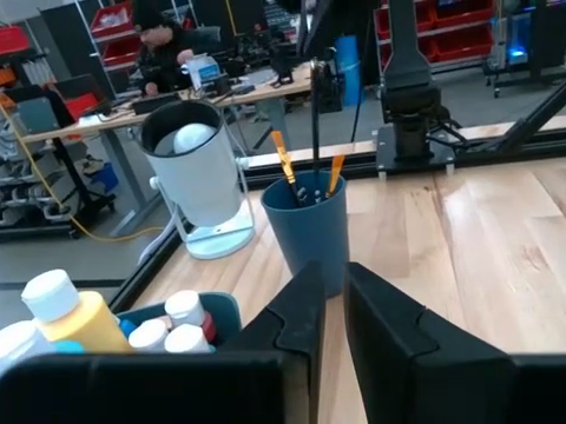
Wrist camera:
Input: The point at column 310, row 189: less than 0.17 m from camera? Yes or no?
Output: no
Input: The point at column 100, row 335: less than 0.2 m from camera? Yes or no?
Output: no
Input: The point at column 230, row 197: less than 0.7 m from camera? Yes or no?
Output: yes
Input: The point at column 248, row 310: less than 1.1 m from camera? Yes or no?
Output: yes
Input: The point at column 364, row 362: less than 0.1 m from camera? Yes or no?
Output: yes
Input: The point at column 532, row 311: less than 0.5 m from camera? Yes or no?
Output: yes
